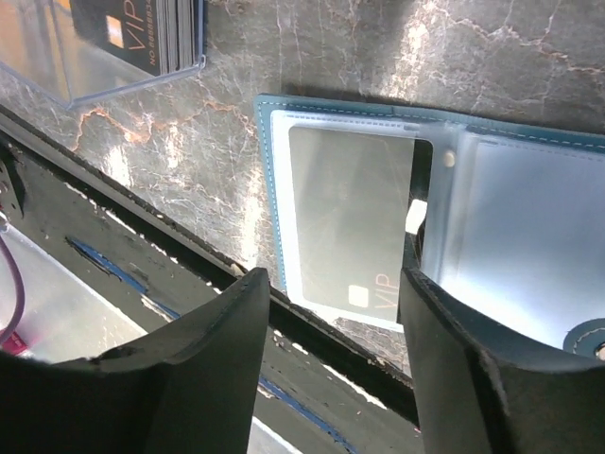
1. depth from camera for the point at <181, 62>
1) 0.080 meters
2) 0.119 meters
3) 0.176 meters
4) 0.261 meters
3) 0.176 meters
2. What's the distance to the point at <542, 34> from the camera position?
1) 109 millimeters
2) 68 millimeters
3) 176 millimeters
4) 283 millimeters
1) 109 millimeters
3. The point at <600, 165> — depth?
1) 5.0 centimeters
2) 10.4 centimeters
2) 10.4 centimeters
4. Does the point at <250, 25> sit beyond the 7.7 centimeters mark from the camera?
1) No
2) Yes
2) Yes
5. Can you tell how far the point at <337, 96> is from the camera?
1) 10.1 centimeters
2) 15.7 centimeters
2) 15.7 centimeters
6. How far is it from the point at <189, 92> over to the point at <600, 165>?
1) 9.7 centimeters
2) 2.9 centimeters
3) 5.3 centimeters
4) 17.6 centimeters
4) 17.6 centimeters
